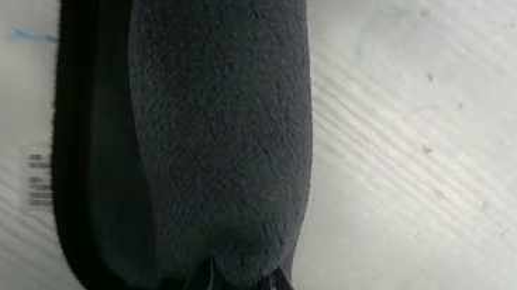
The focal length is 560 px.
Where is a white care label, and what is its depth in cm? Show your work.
Pixel: (34, 155)
Edge pixels: (34, 144), (36, 209)
Apparent size = sqrt((36 - 34)^2 + (209 - 144)^2) = 65 px
Physical size ≈ 2.0 cm
Depth = focal length * physical size / apparent size = 560 * 2.0 / 65 = 17.2 cm
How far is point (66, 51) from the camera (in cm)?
17.1
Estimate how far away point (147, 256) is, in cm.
16.6
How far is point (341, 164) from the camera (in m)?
0.181
